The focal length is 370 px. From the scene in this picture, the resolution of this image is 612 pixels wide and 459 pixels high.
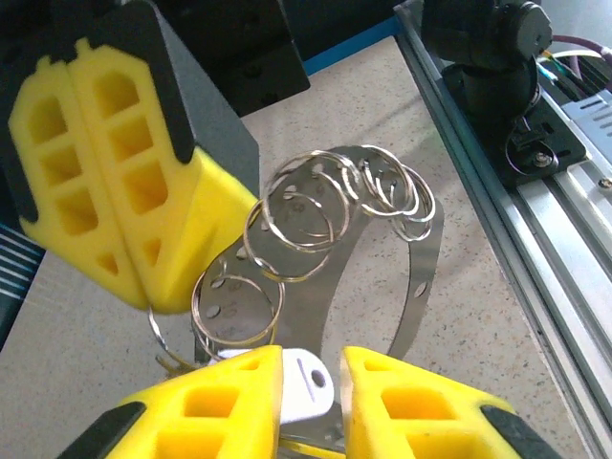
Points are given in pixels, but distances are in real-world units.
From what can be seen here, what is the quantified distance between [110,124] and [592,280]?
320mm

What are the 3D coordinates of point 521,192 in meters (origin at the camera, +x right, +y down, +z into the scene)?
(0.193, -0.032, 0.331)

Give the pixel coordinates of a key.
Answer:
[306,376]

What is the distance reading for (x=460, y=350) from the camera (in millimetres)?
283

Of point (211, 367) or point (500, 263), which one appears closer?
point (211, 367)

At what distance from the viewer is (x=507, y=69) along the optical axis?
1.027ft

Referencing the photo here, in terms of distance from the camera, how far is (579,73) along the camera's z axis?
0.373m

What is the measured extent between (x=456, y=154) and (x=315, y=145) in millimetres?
186

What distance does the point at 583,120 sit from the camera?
0.340m

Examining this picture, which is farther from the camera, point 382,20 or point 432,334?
point 382,20

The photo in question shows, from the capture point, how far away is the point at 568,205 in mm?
306

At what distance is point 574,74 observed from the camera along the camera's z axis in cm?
37.5

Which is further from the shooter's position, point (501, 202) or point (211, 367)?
point (501, 202)

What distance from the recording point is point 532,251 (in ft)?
0.984

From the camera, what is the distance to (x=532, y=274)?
0.960 feet

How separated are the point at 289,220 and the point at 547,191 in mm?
316

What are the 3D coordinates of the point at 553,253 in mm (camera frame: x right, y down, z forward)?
(196, 20, 292)

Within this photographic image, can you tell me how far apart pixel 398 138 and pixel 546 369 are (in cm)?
28.1
